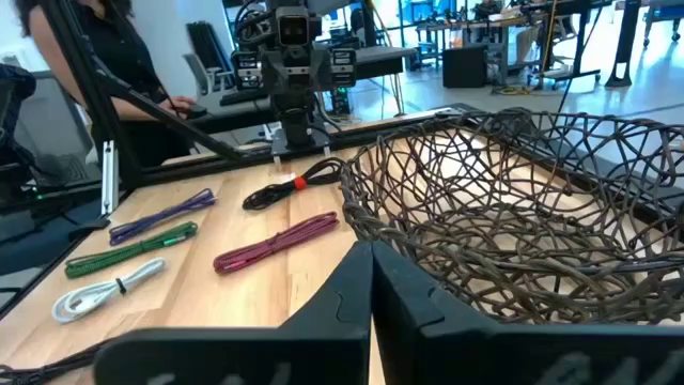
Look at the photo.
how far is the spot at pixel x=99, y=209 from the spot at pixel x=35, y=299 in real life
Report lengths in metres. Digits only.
0.290
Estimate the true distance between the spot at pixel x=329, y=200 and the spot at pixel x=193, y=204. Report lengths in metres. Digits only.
0.234
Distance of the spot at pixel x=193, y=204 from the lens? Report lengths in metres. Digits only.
0.589
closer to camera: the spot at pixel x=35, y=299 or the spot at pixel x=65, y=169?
spot at pixel x=35, y=299
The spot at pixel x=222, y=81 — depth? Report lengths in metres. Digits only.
4.974
